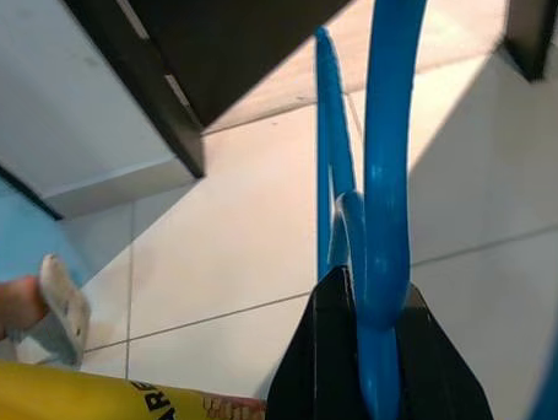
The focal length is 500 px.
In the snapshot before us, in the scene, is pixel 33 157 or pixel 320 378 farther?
pixel 33 157

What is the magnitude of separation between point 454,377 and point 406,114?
0.04 meters

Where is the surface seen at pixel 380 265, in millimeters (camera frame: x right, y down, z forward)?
(14, 8, 68)

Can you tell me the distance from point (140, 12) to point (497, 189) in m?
0.71

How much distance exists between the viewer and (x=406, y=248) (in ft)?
0.22

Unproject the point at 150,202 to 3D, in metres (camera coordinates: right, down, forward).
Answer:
(-0.278, -0.017, 1.108)

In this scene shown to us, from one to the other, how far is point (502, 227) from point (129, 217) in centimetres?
75.5

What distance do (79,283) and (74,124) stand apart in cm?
32.4

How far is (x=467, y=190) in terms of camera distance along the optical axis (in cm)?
87.7

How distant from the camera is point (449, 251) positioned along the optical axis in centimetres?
83.9

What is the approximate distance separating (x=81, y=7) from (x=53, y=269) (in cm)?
43.7

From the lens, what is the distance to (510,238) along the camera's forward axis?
2.685 feet

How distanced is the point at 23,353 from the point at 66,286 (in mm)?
164

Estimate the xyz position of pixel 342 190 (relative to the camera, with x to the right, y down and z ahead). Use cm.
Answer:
(1.5, -0.4, 11.6)

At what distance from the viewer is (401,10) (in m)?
0.07

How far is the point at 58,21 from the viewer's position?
2.670 ft

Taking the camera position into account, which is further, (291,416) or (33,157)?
(33,157)

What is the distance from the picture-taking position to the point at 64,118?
3.105 feet

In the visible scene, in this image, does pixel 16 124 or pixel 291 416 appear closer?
pixel 291 416

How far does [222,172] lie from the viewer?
108.8cm

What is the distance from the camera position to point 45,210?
1.14 metres
